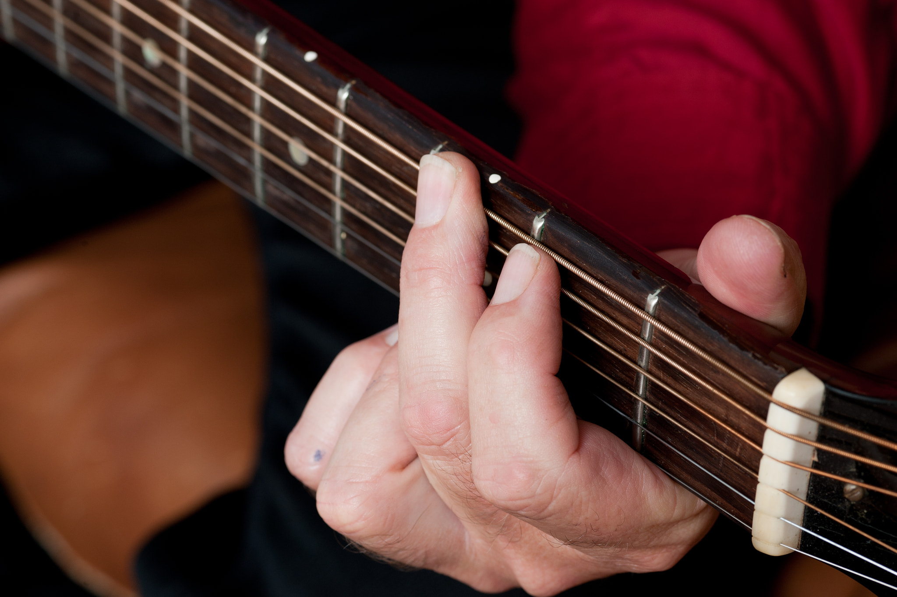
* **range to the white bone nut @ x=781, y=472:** 23.4 cm
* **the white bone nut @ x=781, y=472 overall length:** 4.2 cm
